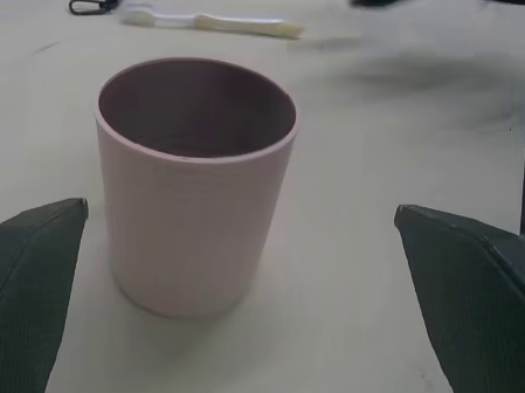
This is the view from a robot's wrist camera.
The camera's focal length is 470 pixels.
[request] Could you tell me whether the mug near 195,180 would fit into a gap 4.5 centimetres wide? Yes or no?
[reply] no
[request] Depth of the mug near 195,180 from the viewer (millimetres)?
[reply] The depth is 157 millimetres.
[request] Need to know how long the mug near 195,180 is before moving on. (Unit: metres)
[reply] Around 0.115 metres, longest side.
